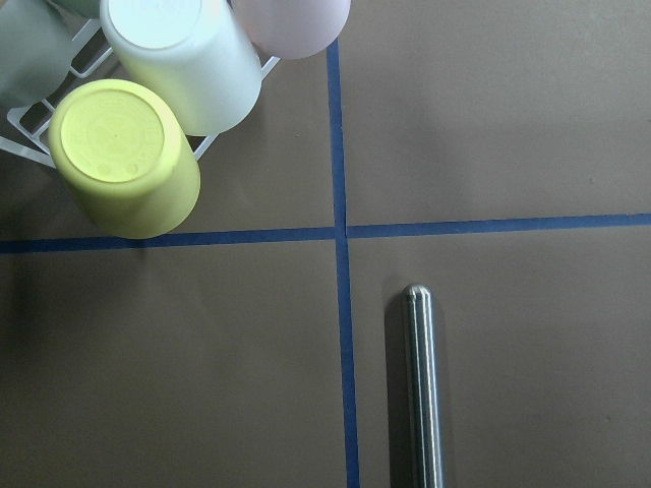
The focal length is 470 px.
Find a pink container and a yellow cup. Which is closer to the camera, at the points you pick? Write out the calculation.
Pink container: pixel (290, 29), depth ≈ 27.3 cm
Yellow cup: pixel (123, 157), depth ≈ 21.6 cm
Comparison: 21.6 < 27.3
Closer: yellow cup
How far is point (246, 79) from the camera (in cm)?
26.9
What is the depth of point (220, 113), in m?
0.272
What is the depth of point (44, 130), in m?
0.364
